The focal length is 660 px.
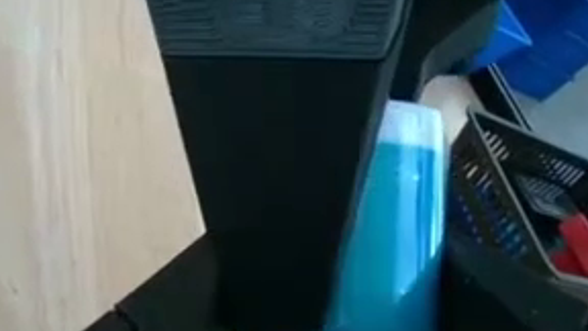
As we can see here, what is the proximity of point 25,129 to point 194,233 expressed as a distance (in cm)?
7.8

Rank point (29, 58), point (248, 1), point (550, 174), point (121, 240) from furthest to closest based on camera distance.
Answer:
point (550, 174), point (29, 58), point (121, 240), point (248, 1)

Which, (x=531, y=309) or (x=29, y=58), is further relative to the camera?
(x=29, y=58)

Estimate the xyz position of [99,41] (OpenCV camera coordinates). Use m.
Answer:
(-0.091, -0.058, 0.303)

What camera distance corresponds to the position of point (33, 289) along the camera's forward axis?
21.1cm

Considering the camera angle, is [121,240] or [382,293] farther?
[121,240]

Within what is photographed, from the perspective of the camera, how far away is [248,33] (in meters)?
0.076

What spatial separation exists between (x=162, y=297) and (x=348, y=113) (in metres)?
0.030

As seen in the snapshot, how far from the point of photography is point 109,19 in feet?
1.047

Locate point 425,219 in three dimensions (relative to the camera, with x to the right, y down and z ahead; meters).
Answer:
(0.018, 0.007, 0.094)

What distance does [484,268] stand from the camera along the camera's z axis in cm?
8.9

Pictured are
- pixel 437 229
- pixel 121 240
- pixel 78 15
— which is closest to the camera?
pixel 437 229

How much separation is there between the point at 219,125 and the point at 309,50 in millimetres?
15

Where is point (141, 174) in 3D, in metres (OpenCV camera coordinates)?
(-0.063, 0.004, 0.271)

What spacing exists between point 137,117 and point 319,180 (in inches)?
8.78

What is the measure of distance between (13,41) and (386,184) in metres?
0.227

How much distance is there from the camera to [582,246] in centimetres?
39.2

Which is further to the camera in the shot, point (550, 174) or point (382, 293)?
point (550, 174)

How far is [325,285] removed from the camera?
0.273 feet

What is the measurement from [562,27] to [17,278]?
3.079 metres

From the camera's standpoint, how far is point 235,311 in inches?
3.39

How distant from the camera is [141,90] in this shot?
30.3cm

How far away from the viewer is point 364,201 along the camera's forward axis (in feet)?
0.301
